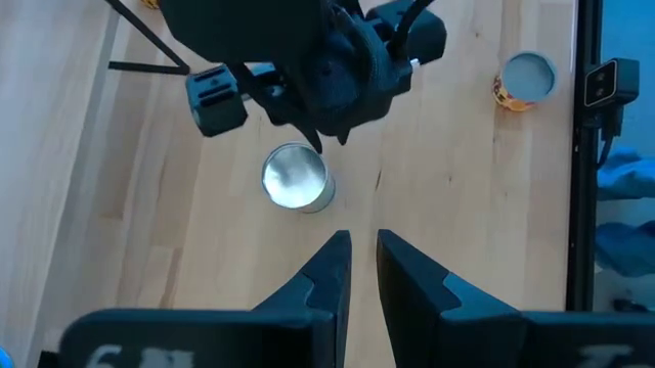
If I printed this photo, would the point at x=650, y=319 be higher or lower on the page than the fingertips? lower
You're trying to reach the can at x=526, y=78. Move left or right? right
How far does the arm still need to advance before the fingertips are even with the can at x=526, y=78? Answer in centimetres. 32.3cm
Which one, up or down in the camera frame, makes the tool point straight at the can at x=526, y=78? up
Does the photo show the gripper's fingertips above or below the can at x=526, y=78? below
